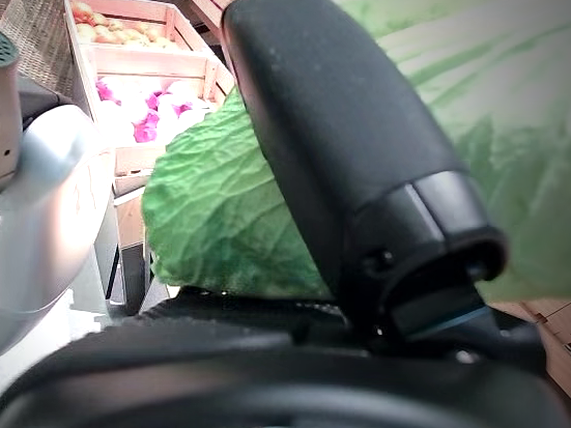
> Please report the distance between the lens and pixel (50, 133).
0.195 m
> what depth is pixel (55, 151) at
0.197 m
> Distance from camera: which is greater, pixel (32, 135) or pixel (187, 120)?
pixel (187, 120)
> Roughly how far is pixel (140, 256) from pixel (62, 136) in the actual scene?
0.551 m
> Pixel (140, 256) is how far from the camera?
0.703 m
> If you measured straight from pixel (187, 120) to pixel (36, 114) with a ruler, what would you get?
0.699 m
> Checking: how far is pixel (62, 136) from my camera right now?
0.201 m
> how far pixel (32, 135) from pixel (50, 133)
0.010 m
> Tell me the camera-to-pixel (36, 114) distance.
0.193 m
